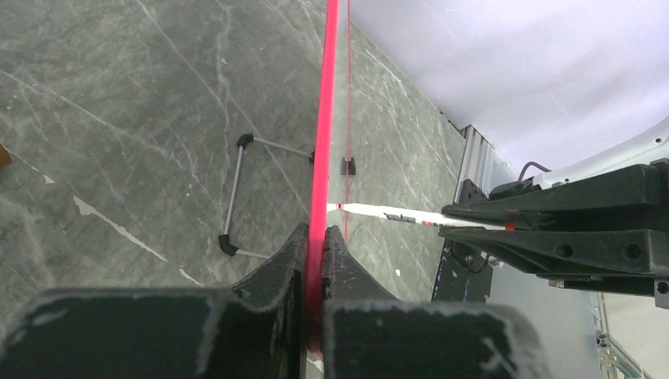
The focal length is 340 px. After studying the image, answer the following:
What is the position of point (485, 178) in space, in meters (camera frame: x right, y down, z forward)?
(0.343, -0.031, 0.765)

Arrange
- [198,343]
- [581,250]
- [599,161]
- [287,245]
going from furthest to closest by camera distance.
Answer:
1. [599,161]
2. [581,250]
3. [287,245]
4. [198,343]

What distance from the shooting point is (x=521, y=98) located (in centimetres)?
73.9

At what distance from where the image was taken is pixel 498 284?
0.63 metres

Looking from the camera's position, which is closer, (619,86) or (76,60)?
(76,60)

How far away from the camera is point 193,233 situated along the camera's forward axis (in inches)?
13.82

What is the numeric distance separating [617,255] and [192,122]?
403mm

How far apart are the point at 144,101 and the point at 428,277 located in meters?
0.46

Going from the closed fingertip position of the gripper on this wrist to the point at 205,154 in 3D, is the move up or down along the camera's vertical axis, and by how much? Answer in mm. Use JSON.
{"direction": "up", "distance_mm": 61}

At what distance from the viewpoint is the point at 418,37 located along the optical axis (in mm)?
731

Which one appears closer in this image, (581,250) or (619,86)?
(581,250)

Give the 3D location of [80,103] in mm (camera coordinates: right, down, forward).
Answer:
(-252, -87, 334)

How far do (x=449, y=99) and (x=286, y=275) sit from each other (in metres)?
0.80

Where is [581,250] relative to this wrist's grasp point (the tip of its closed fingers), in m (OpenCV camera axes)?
(0.151, 0.017, 0.048)

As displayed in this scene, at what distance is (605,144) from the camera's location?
2.427 ft

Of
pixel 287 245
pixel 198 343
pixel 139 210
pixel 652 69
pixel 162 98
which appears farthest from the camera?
pixel 652 69

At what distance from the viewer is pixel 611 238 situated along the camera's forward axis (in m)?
0.18

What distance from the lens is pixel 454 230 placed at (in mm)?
248

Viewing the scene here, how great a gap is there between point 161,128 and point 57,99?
9.2 cm

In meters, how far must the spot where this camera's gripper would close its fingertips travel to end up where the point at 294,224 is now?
0.28

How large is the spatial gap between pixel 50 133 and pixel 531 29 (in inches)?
30.18

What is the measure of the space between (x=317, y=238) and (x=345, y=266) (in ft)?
0.08

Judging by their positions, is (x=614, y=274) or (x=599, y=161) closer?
(x=614, y=274)

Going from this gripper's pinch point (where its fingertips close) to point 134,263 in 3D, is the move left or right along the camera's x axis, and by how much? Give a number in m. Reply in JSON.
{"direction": "left", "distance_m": 0.176}

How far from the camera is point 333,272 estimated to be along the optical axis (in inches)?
3.66

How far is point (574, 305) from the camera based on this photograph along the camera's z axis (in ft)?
2.55

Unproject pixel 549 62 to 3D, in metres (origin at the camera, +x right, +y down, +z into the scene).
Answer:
(0.431, -0.257, 0.672)
